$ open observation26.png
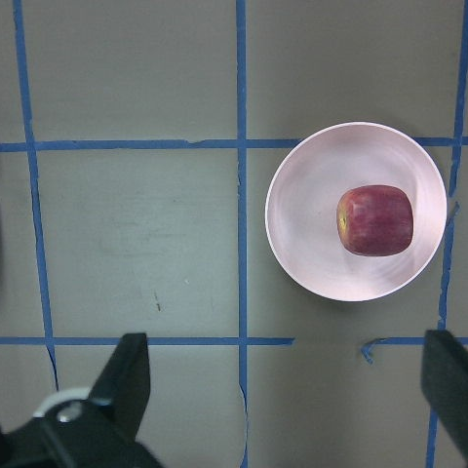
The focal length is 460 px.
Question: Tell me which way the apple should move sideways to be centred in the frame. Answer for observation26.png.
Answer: left

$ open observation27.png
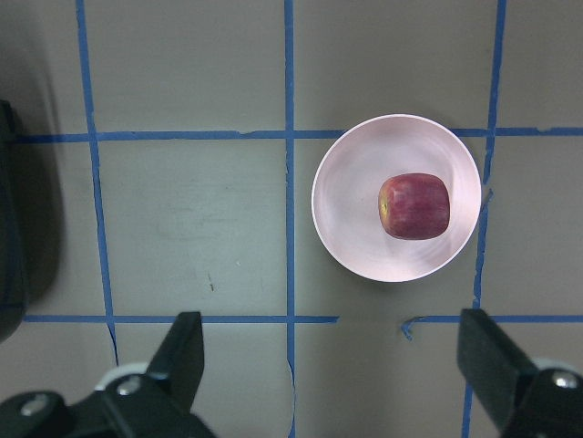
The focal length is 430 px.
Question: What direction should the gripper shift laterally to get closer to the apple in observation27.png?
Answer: right

